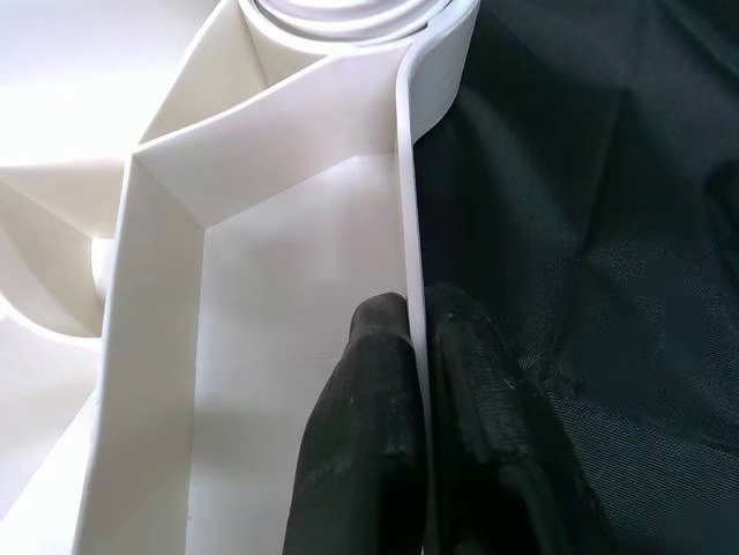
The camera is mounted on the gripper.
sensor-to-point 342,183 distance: 15.2 cm
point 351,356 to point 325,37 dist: 10.0 cm
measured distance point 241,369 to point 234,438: 1.9 cm
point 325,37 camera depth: 13.0 cm
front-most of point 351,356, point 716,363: point 351,356
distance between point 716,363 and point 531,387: 7.5 cm
